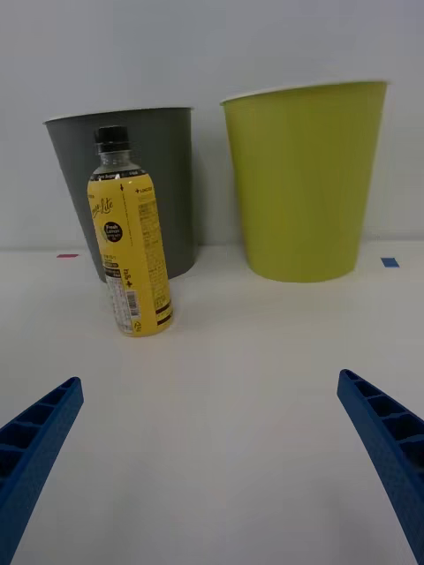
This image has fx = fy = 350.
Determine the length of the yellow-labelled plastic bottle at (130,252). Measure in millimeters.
Maybe 203 mm.
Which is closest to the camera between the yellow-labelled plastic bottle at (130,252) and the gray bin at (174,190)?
the yellow-labelled plastic bottle
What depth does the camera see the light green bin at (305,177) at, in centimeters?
Somewhere near 39.3 cm.
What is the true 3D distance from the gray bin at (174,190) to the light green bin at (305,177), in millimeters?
~174 mm
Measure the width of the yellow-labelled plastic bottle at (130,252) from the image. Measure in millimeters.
About 62 mm.
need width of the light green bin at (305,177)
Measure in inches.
6.8 in or so.
